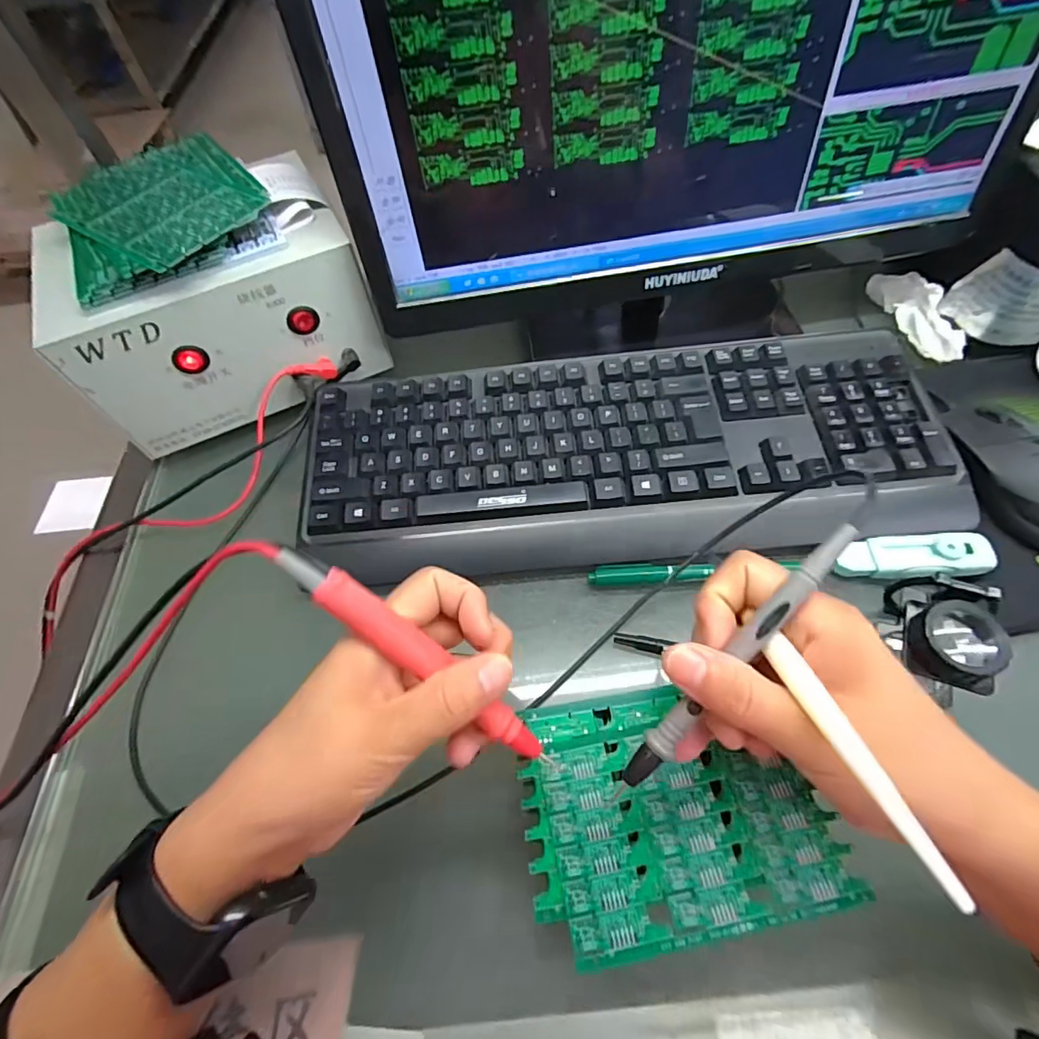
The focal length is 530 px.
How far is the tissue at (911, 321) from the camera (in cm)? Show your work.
Edges: (882, 273), (958, 360)
Actual size across the line of sight ≈ 9.4 cm
Size in the image = √((958 - 882)² + (360 - 273)²) = 116 px
Distance from the camera = focal length × actual size / size in the image = 530 × 9.4 / 116 = 42.9 cm
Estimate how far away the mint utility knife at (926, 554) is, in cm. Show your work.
Edges: (837, 561), (996, 554)
Actual size across the line of sight ≈ 9.8 cm
Size in the image = √((996 - 837)² + (561 - 554)²) = 159 px
Distance from the camera = focal length × actual size / size in the image = 530 × 9.8 / 159 = 32.7 cm
